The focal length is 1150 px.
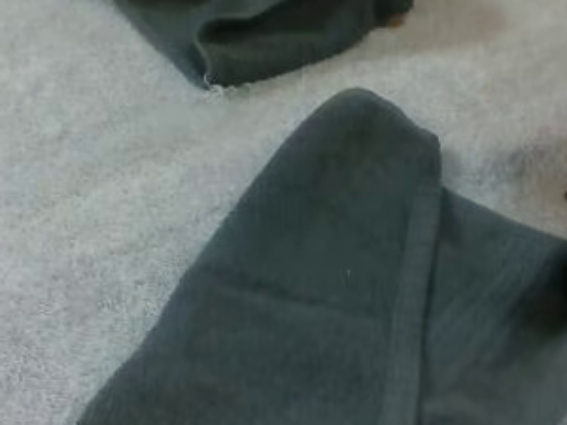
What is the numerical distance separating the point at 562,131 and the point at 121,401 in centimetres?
29.0

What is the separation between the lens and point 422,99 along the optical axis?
0.613 meters

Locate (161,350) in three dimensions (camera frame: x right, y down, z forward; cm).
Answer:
(-5.0, 5.6, 46.8)

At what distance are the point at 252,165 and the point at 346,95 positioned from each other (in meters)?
0.062

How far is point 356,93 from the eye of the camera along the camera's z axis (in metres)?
0.585

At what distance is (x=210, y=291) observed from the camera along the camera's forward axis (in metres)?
0.492

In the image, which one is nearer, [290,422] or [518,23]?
[290,422]

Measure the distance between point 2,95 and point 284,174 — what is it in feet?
0.493

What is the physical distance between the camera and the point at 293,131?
0.583 meters

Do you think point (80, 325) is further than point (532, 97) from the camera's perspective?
No

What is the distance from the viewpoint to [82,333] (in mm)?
479

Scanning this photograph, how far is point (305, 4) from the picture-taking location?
63.4 cm

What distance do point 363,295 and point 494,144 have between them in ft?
0.463

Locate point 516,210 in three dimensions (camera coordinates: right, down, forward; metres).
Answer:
(0.114, -0.001, 0.559)

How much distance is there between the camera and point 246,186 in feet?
1.815

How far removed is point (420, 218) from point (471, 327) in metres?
0.069

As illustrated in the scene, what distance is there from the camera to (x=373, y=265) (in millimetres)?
511

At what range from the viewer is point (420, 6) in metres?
0.672

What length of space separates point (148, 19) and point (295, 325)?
22.2cm

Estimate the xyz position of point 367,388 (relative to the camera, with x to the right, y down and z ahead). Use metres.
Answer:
(0.034, 0.071, 0.460)

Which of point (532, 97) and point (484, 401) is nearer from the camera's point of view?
point (484, 401)
